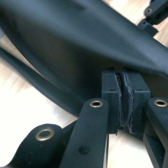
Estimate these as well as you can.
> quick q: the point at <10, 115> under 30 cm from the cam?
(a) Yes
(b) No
a
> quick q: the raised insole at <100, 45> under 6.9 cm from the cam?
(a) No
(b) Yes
a
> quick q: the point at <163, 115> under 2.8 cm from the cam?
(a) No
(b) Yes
a
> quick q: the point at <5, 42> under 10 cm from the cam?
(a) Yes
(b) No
b
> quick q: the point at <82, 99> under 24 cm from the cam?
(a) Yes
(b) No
a
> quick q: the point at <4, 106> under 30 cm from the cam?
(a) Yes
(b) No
a
